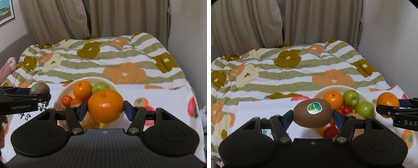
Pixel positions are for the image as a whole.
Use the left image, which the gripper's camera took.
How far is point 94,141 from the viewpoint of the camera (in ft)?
0.155

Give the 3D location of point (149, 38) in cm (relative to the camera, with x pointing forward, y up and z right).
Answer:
(82.9, 41.8, 45.2)

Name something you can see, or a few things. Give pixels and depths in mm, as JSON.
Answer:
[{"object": "round glossy orange", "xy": [105, 106], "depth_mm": 118}]

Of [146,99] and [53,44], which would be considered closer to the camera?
[146,99]

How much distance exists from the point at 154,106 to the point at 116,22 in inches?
45.21

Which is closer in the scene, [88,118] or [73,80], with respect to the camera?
[88,118]

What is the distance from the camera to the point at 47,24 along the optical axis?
112.1 centimetres

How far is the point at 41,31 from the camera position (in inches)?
47.00

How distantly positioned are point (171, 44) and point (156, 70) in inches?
28.26

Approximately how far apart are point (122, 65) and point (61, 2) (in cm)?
115.9

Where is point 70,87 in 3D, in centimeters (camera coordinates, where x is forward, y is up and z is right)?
(31.6, -2.6, -11.7)

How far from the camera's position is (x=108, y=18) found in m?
1.030

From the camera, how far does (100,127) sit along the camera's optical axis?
22.4cm

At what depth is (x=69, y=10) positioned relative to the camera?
88.8cm

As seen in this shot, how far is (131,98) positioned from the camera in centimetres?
28.8

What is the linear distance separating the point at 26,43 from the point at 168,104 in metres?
1.829

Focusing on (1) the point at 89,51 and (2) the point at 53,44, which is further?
(2) the point at 53,44

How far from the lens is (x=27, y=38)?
3.631 feet
